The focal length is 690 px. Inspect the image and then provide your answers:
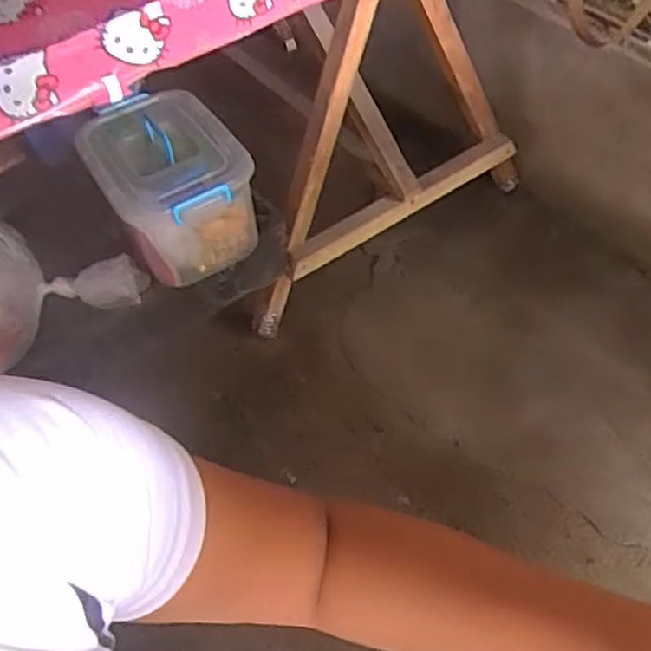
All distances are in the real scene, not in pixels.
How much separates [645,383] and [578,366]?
0.451 ft

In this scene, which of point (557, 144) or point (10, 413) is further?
point (557, 144)

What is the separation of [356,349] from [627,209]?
2.306 feet

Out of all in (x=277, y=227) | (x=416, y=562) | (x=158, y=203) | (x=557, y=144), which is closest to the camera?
(x=416, y=562)

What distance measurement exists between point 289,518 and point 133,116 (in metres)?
1.06

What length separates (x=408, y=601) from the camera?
0.35 metres

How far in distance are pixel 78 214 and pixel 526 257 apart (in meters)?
1.07

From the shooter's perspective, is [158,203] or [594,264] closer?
[158,203]

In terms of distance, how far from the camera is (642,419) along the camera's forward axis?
1.42 meters

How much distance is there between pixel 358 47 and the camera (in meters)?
1.20

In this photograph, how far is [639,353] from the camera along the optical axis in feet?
4.93

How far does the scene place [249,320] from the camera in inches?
61.81

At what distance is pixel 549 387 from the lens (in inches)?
58.62

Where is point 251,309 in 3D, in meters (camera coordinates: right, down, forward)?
(-0.165, -0.037, 1.540)

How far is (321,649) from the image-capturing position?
45.63 inches

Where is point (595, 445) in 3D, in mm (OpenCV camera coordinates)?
(550, 245, 1400)

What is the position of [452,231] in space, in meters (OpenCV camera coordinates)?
(0.330, -0.243, 1.786)

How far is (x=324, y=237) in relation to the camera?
1.50 meters

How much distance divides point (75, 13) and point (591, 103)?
3.732ft

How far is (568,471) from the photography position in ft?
4.51

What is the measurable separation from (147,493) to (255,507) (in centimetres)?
11.7

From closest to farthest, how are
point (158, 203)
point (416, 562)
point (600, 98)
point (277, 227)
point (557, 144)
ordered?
1. point (416, 562)
2. point (158, 203)
3. point (277, 227)
4. point (600, 98)
5. point (557, 144)
